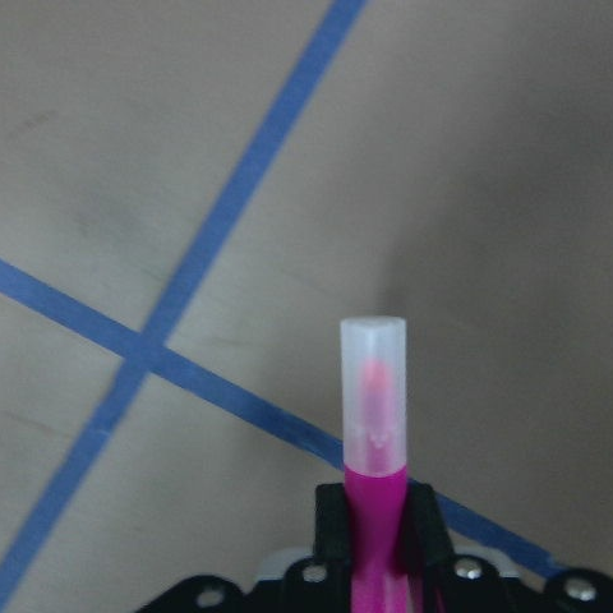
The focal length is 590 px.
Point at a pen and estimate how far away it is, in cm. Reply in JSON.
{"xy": [373, 341], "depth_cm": 14.1}
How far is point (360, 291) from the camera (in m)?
0.215
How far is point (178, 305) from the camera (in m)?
0.209
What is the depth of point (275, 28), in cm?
20.1
